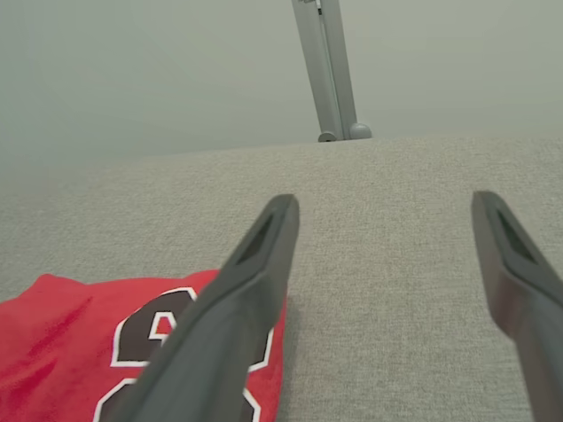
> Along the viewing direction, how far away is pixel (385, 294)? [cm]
Around 27.8 centimeters.
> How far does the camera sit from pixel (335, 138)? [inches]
Its depth is about 31.7 inches.
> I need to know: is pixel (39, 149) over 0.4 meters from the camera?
yes
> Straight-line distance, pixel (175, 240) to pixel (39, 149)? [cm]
Close to 74.9 centimeters.
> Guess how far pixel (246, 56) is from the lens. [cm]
It's 75.0 centimeters away.
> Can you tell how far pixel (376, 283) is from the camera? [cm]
Roughly 28.8 centimeters.
